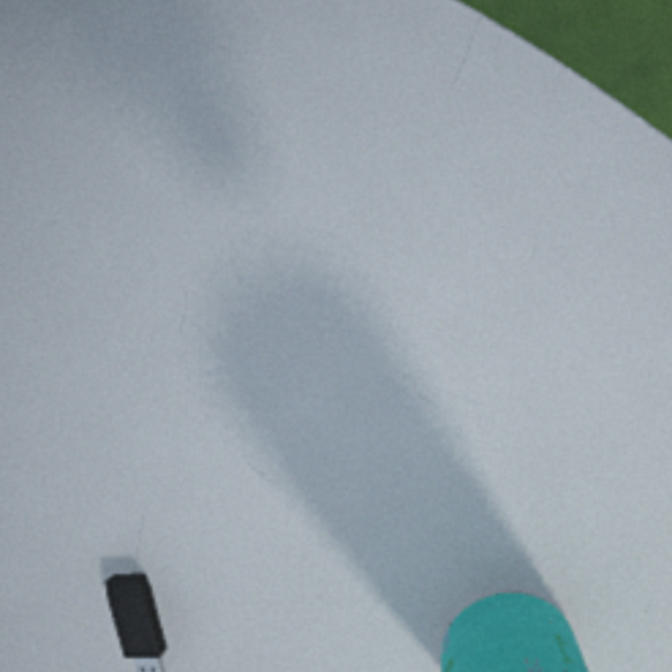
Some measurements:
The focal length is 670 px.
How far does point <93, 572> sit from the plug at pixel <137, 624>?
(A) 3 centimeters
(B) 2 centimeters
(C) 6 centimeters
(A) 3 centimeters
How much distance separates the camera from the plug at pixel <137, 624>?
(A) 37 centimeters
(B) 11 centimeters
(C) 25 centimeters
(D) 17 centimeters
(C) 25 centimeters
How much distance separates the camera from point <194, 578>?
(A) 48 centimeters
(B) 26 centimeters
(B) 26 centimeters
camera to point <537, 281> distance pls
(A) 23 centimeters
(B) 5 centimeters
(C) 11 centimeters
(A) 23 centimeters
